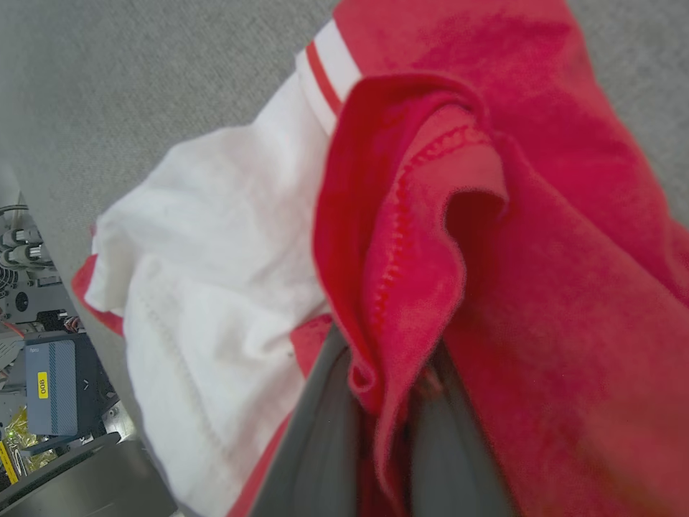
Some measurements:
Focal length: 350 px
<question>Measure point column 600, row 70 to point column 677, row 19, straight line. (in centimeters) Round it. Just the number.</question>
<answer>2</answer>
<question>Is point column 600, row 70 less than 20 cm away from where the picture was taken?</question>
<answer>yep</answer>
<question>What's the camera depth reading for point column 669, row 40 in centimeters? Round it. Just the number.</question>
<answer>7</answer>
<question>So how far away from us is point column 677, row 54 in this picture in centimeters? Round it. Just the number.</question>
<answer>7</answer>
<question>Point column 677, row 19 is how far from the camera in centimeters? Round it. Just the number.</question>
<answer>7</answer>
<question>What is the depth value of point column 616, row 40 in centimeters? Round it. Just the number.</question>
<answer>8</answer>
